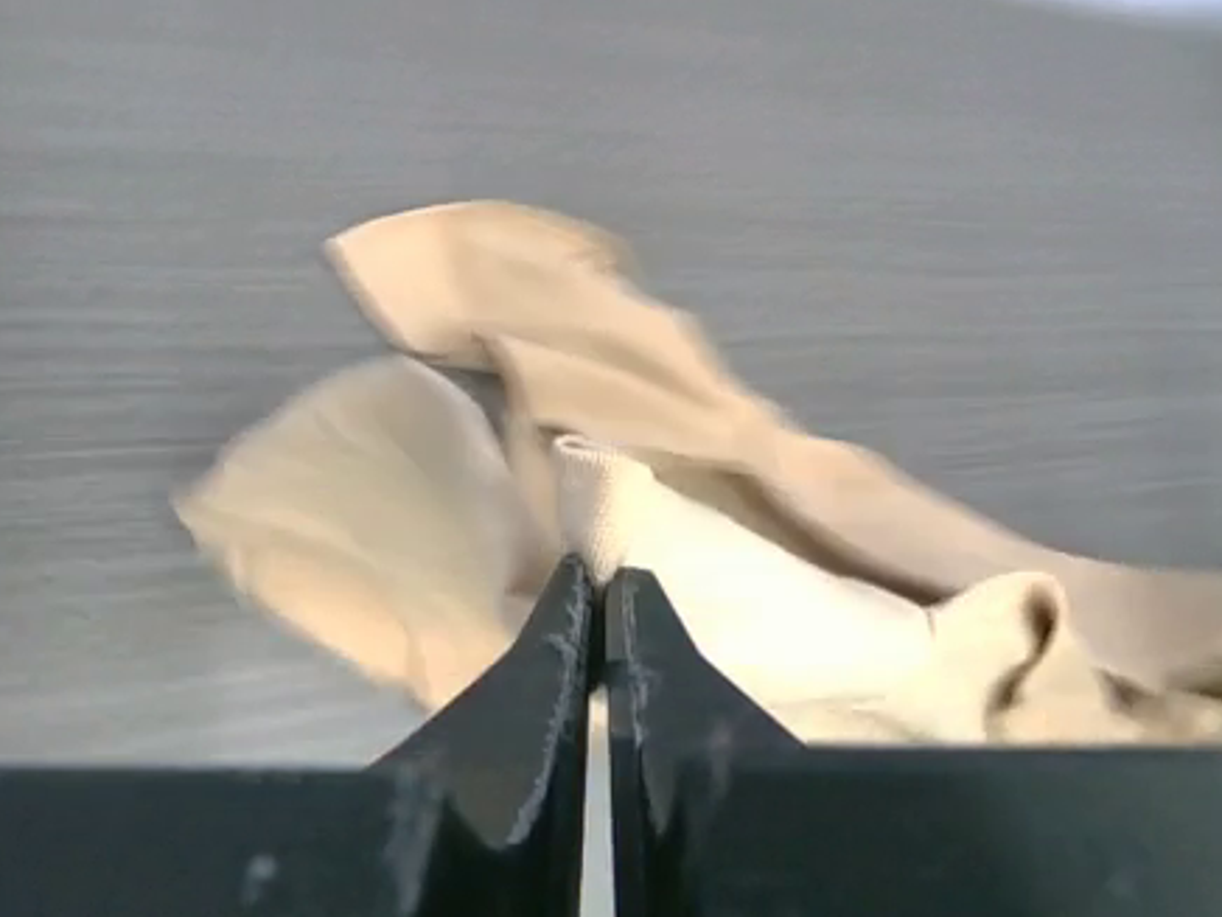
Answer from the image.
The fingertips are 0.319 m off the work surface.
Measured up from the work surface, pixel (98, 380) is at 0.000 m.
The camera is 0.458 m above the work surface.
